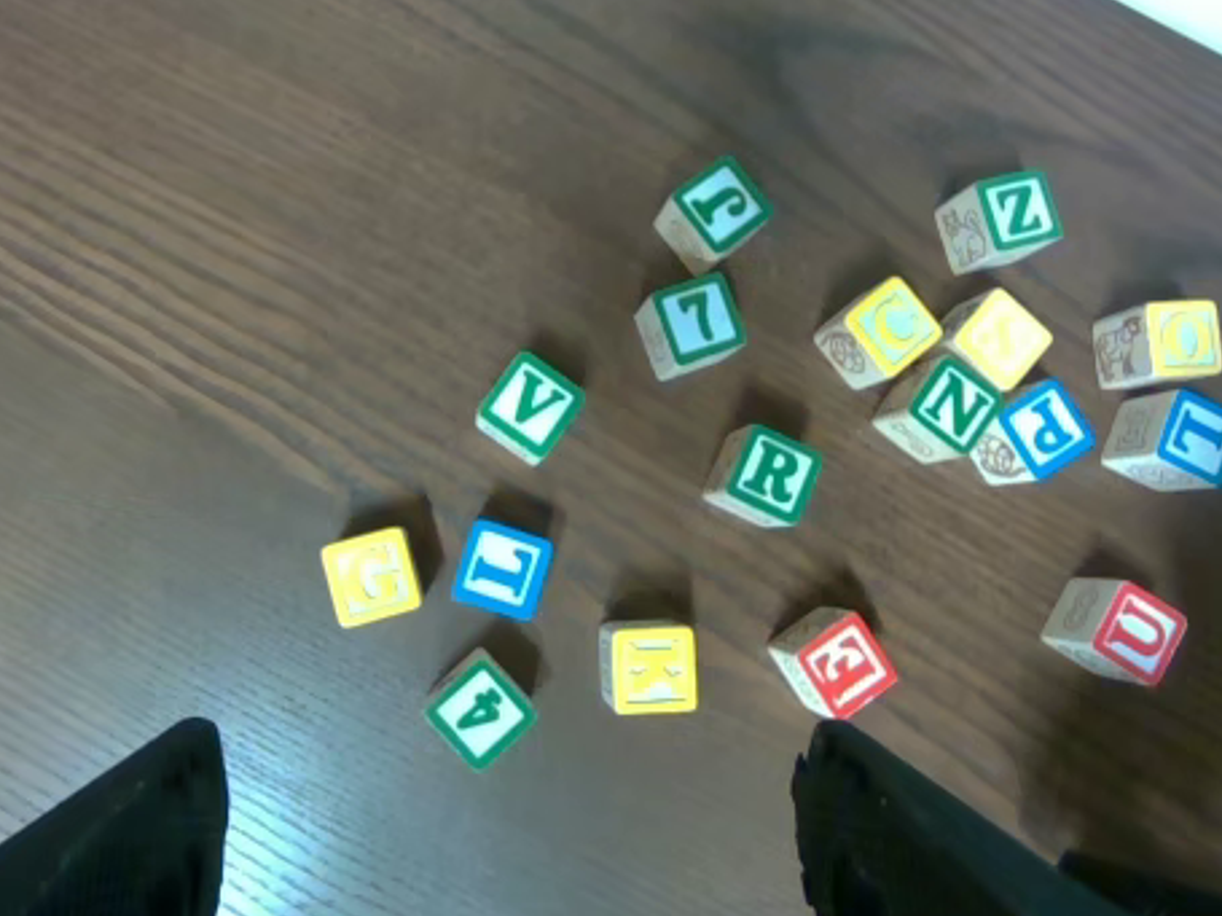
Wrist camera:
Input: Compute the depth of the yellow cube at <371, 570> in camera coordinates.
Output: Its depth is about 0.314m.
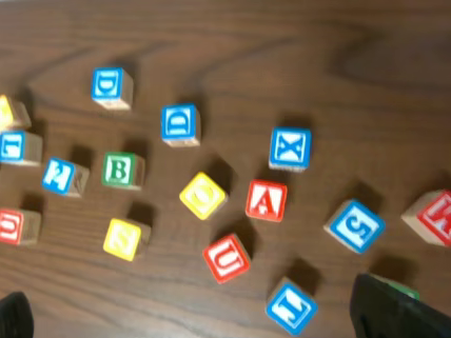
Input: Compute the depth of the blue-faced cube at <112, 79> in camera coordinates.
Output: Its depth is about 0.321m.
